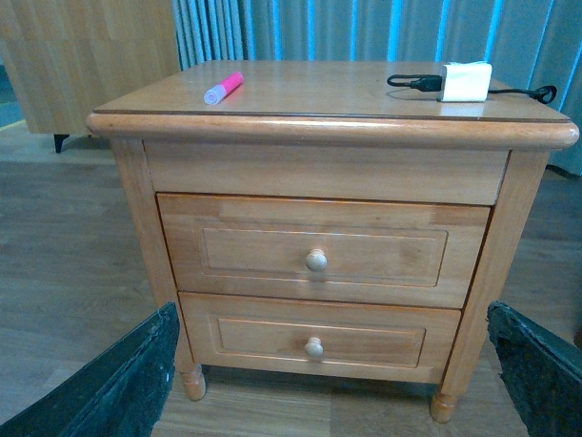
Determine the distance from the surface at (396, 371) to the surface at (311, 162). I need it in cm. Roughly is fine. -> ~35 cm
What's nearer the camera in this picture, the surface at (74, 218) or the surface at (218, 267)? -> the surface at (218, 267)
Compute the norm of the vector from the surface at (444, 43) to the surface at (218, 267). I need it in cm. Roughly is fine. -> ~121 cm
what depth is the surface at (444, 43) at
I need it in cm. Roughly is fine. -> ~129 cm
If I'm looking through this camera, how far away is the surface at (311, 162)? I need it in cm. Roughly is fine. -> ~40 cm
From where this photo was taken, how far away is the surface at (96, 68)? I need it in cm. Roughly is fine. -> ~149 cm
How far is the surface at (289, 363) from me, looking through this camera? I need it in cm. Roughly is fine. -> ~57 cm
